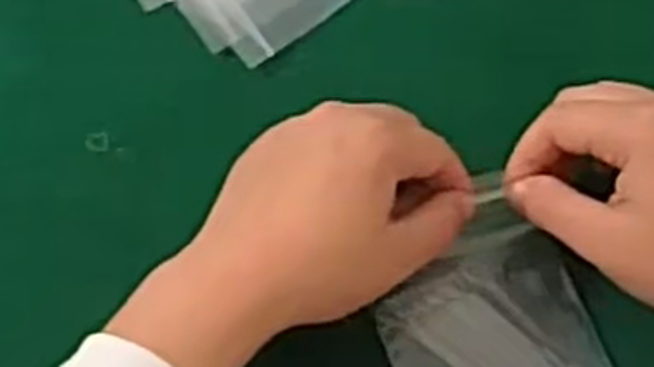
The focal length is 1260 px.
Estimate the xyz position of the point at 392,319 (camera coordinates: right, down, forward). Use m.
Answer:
(0.026, 0.054, 0.504)

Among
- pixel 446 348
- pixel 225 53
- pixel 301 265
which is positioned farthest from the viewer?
pixel 225 53

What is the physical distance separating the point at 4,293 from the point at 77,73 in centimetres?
10.4

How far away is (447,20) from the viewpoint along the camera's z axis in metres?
0.580

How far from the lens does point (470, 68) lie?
0.568m

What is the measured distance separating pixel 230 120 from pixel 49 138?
79mm

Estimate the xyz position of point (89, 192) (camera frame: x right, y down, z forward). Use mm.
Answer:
(-101, 4, 533)

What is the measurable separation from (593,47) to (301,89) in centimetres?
13.5

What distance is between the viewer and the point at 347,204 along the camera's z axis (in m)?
0.451

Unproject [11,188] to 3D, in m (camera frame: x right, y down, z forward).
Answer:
(-0.135, 0.002, 0.533)

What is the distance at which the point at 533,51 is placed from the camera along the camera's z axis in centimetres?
57.5

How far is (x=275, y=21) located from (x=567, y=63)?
0.438ft

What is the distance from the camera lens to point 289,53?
22.16 inches

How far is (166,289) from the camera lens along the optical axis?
44.1 centimetres

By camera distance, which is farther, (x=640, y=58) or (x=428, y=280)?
(x=640, y=58)

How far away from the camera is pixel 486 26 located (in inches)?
22.87

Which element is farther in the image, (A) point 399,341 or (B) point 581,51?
(B) point 581,51

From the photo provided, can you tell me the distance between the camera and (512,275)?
51.4cm

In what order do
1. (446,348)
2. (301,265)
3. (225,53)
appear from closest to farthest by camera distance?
(301,265) < (446,348) < (225,53)

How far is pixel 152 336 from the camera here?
43.3 centimetres

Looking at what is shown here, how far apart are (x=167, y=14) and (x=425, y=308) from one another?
0.587 ft

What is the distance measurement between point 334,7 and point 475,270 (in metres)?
0.143

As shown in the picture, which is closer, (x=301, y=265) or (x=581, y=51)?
(x=301, y=265)
